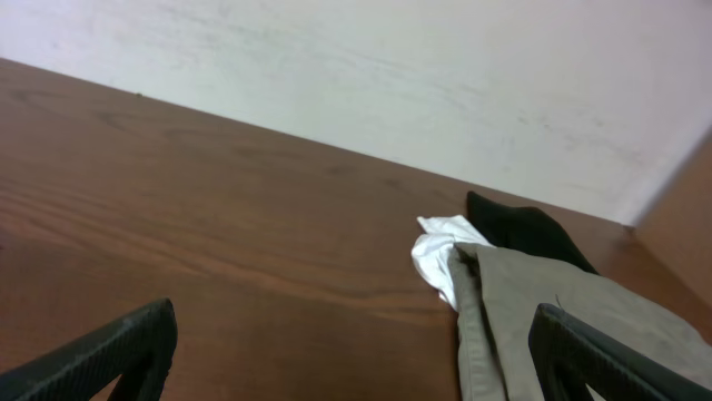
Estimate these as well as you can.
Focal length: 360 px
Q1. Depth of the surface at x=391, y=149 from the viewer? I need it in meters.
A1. 0.620 m.

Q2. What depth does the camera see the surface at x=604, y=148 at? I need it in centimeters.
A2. 60.2 cm.

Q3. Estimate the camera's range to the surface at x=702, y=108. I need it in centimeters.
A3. 56.3 cm.

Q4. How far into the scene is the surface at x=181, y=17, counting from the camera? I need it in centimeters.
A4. 53.0 cm.

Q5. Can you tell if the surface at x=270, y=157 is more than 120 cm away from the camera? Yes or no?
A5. No.

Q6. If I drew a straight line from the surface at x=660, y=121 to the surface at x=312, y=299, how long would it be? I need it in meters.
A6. 0.627 m.

